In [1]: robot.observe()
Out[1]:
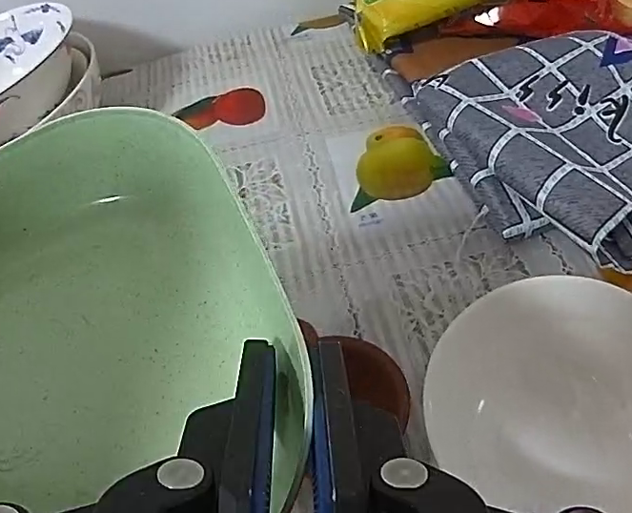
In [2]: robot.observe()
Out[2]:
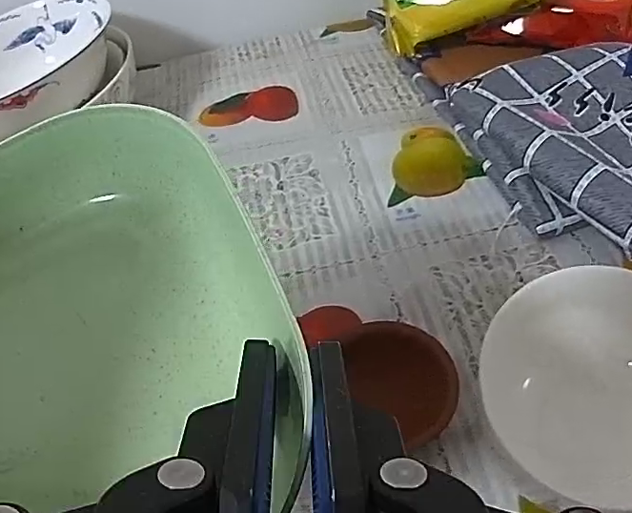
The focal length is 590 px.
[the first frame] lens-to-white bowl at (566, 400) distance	26 cm
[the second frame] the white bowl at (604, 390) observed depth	27 cm
